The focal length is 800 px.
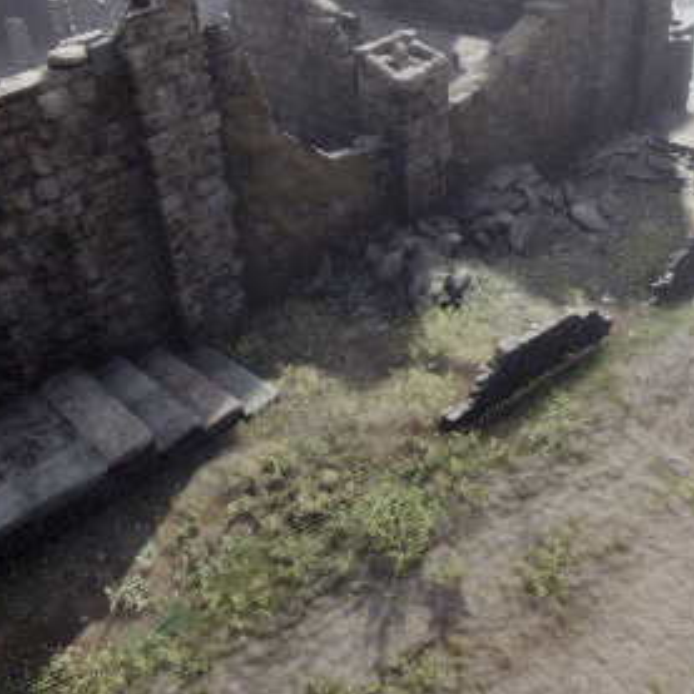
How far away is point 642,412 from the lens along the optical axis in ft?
42.2

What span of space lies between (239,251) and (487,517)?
6360 millimetres

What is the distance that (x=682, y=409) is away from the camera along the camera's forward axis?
12906mm

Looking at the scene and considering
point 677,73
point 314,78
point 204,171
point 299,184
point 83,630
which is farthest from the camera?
point 677,73

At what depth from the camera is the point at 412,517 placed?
11.5m

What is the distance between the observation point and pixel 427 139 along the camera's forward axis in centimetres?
1636

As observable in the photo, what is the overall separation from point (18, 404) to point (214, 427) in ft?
10.1

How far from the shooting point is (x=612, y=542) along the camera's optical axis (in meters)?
11.1

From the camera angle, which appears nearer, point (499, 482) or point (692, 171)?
point (499, 482)

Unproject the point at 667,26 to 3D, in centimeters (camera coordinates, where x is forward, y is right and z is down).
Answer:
(2153, 912, -908)

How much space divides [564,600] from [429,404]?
148 inches

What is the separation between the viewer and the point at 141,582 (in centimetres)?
1101

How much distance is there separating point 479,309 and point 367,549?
600cm

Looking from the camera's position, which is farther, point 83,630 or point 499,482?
point 499,482

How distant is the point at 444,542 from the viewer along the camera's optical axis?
1110 cm

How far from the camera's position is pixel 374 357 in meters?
14.5

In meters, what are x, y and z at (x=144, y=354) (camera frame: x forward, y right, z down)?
(14.24, -3.54, 0.04)

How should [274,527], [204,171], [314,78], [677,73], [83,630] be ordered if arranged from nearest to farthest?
[83,630] < [274,527] < [204,171] < [314,78] < [677,73]

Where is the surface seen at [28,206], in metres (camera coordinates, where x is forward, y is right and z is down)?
(11.50, -4.68, -2.09)

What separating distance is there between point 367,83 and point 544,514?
9021 millimetres

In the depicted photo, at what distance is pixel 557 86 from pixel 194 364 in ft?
38.7

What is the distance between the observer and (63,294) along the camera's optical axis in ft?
41.5

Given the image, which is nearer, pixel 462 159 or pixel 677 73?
pixel 462 159
